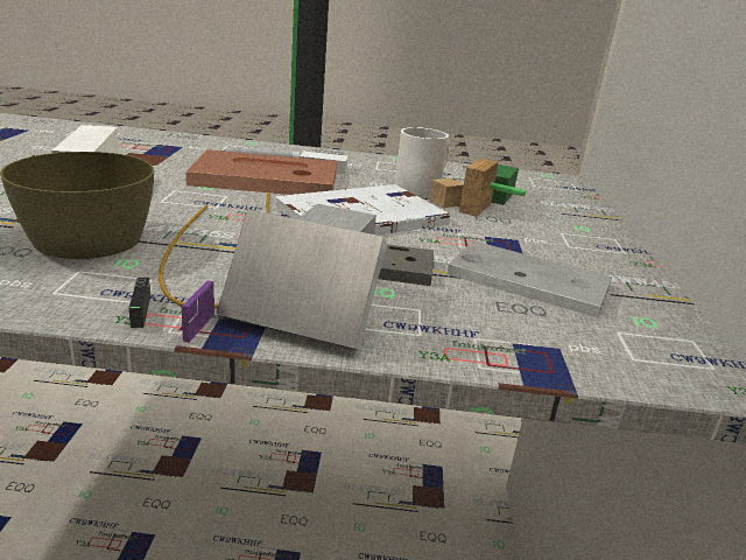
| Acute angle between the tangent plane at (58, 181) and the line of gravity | 13° |
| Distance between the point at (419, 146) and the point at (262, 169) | 240 mm |
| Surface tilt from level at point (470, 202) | 90° |
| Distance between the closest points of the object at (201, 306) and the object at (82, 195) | 156 mm |
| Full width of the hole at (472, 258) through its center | 26 mm |
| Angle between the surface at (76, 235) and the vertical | 16° |
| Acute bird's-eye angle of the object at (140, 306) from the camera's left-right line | 78° |
